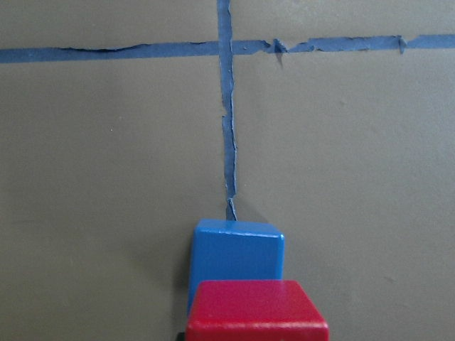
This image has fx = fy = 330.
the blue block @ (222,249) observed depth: 0.176 m
